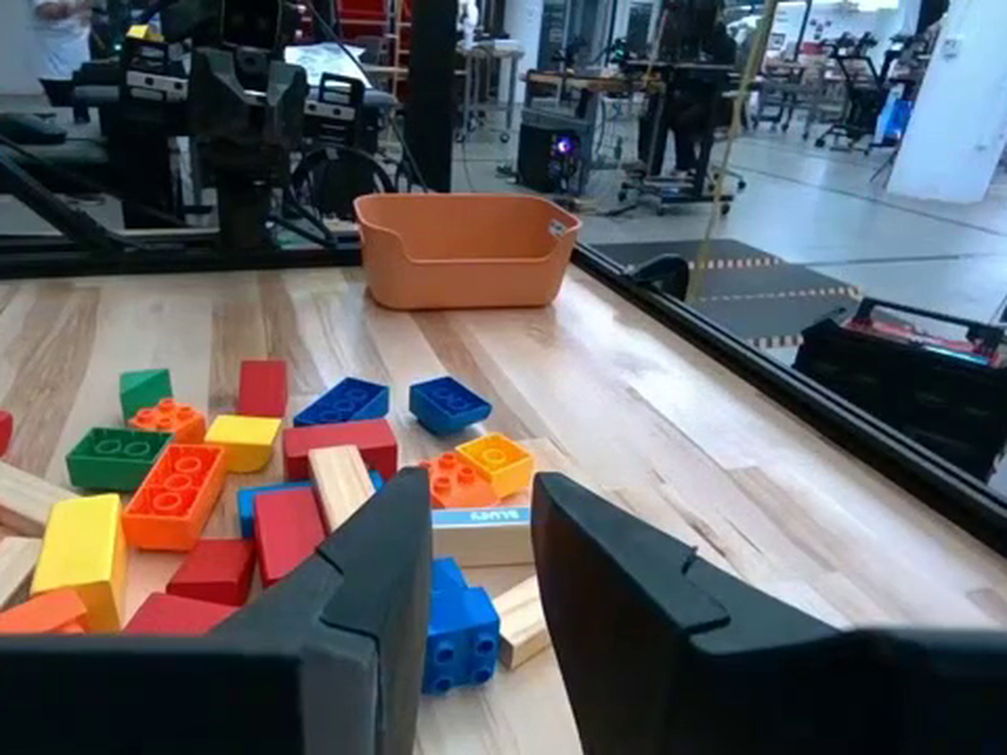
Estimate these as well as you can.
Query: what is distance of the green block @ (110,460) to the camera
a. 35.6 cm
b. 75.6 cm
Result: a
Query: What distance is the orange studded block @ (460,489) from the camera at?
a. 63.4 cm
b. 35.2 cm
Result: b
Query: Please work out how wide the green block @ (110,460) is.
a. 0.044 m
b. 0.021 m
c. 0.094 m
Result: a
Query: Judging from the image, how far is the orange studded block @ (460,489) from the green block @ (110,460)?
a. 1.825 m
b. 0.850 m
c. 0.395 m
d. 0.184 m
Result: d
